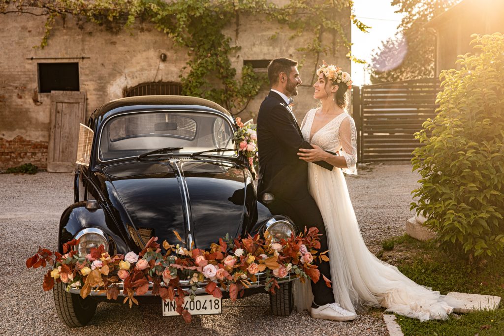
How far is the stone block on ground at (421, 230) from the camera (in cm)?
617.6
